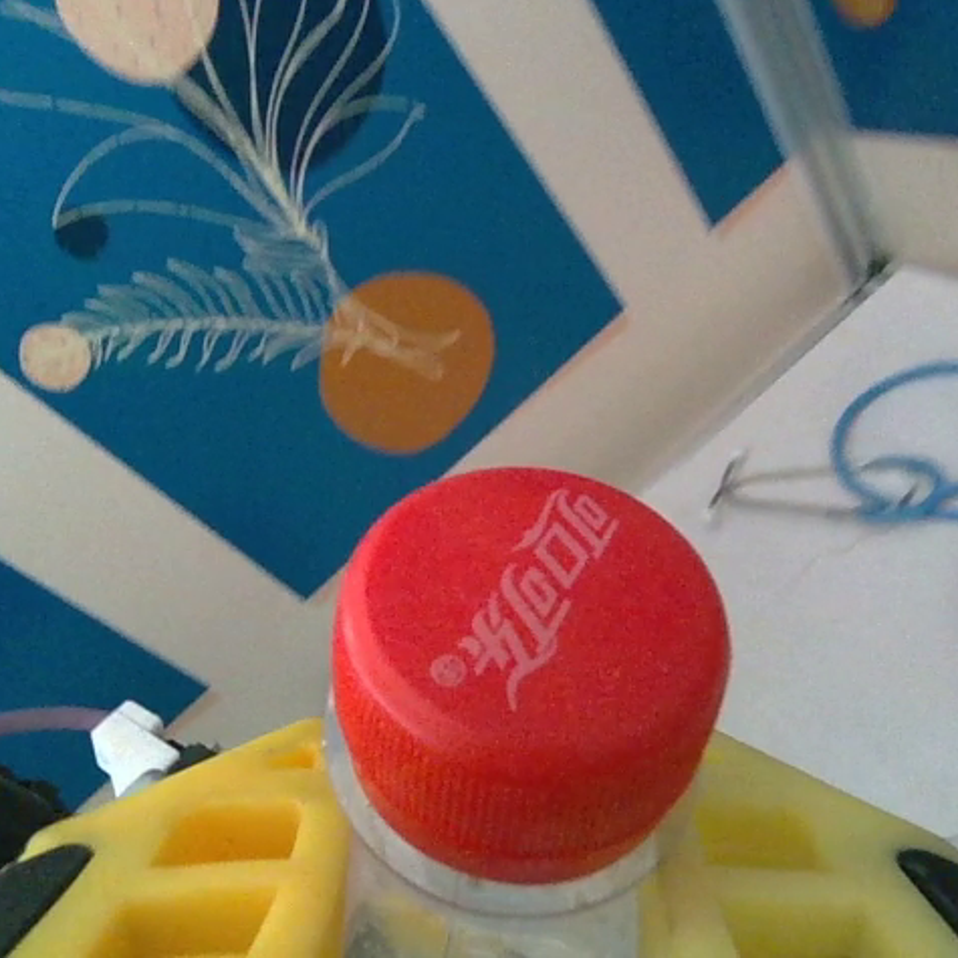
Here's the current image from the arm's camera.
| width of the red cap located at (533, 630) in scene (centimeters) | 2.9 |
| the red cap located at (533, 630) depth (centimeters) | 5.9 |
